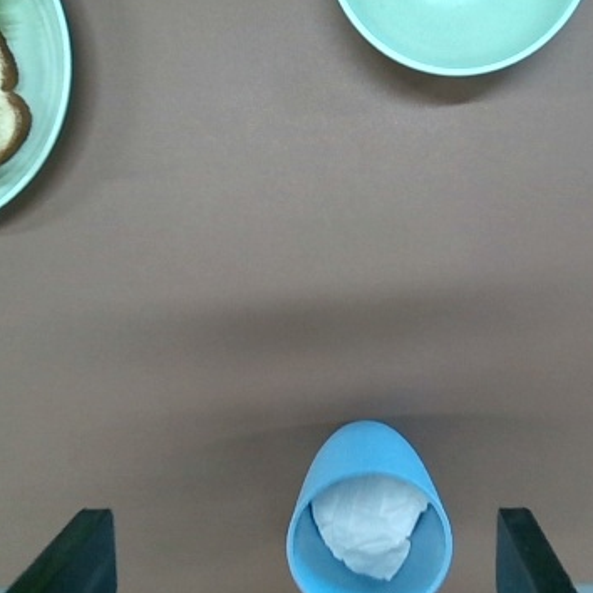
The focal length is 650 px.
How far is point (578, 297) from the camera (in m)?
0.392
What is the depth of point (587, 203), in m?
0.385
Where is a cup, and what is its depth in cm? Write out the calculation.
Position in the image: (364, 459)
Opposite edges: (286, 560), (438, 492)
Apparent size = √((438 - 286)² + (560 - 492)²) = 167 px
True size ≈ 8.2 cm
Distance = focal length × true size / apparent size = 650 × 8.2 / 167 = 31.9 cm
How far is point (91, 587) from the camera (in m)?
0.137
